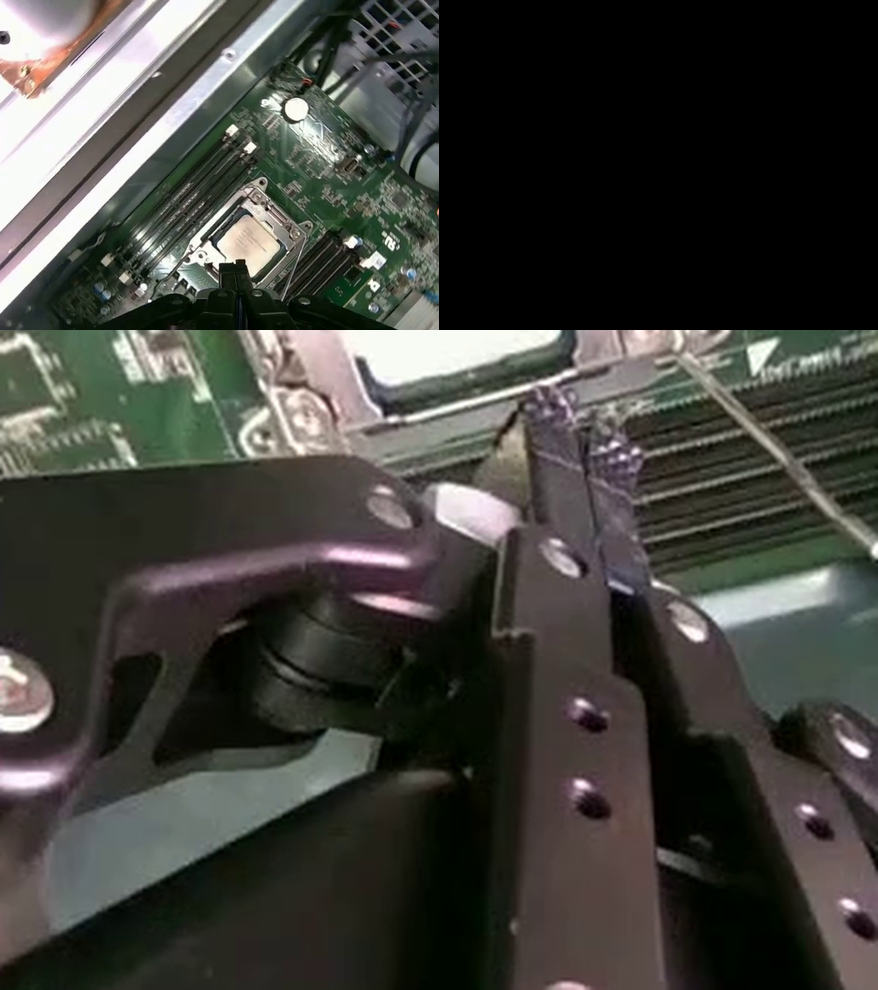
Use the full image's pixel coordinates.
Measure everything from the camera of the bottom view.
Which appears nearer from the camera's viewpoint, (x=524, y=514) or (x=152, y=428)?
(x=524, y=514)

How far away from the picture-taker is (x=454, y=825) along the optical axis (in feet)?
0.280

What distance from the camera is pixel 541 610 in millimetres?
106

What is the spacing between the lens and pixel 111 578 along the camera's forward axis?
0.280 ft

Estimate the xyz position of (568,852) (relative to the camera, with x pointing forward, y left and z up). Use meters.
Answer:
(0.077, -0.009, -0.012)

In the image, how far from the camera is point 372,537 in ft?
0.350

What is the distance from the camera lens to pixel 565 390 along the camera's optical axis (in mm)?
228

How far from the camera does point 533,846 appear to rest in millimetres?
76

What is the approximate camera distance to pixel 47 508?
8.9 centimetres

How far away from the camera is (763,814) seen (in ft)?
0.301

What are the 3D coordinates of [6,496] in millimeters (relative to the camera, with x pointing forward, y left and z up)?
(87, 33, 12)

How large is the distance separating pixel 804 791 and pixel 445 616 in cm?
3.6

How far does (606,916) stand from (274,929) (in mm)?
20

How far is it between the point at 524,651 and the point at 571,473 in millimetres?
52

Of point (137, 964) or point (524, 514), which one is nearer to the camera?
point (137, 964)

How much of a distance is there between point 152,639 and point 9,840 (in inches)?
0.92

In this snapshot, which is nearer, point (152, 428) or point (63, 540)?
point (63, 540)
